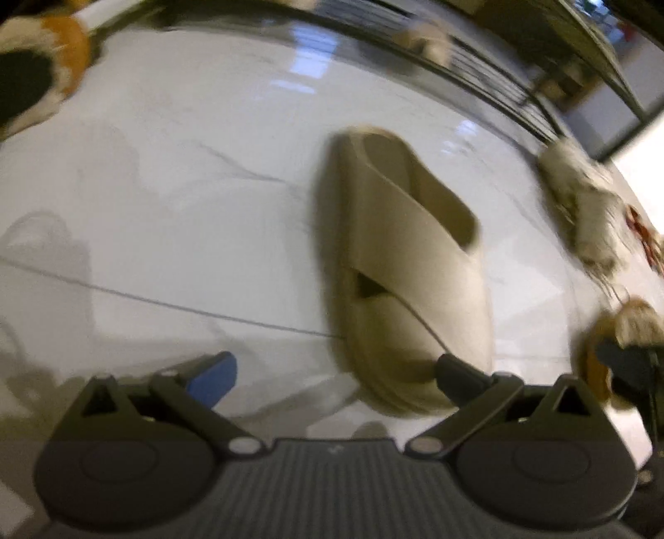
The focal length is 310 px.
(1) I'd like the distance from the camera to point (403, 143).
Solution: It's 0.243 m away.
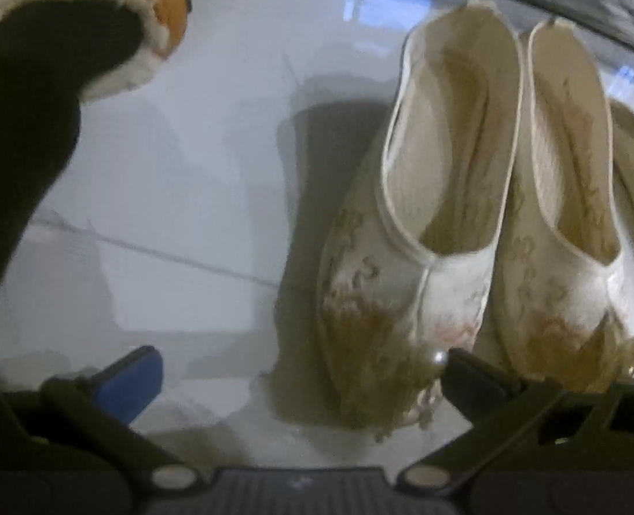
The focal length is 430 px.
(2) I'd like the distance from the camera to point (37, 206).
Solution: It's 0.245 m away.
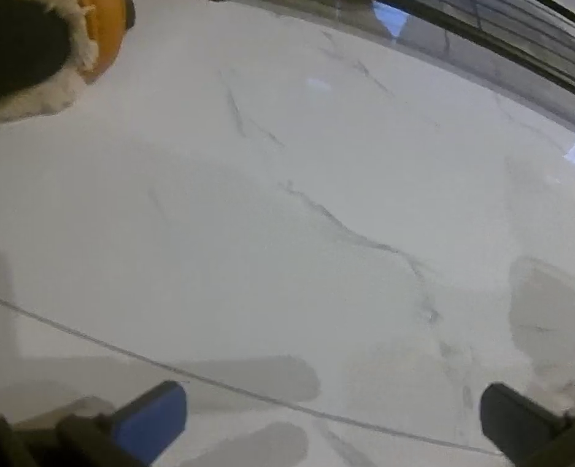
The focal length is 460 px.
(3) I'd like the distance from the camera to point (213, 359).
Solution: It's 0.204 m away.
